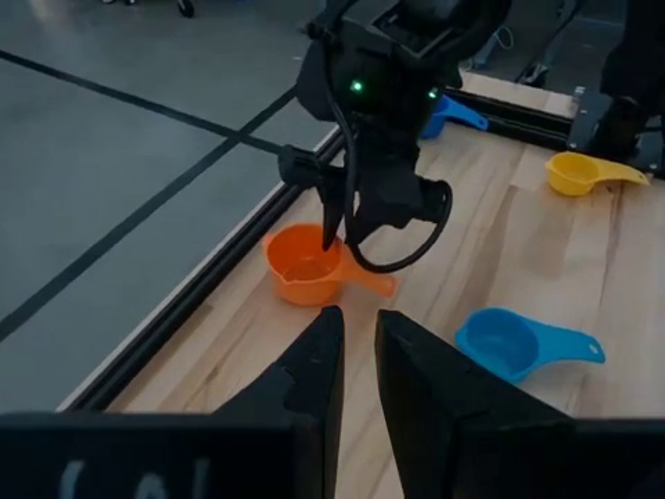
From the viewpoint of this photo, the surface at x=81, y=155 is 2.11 m away.
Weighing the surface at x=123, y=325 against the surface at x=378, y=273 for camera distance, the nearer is the surface at x=378, y=273.
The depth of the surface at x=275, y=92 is 2.53 m.
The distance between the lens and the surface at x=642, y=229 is 0.58 m.
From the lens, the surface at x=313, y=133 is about 2.24 m away.
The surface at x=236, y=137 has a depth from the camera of 2.21 m.
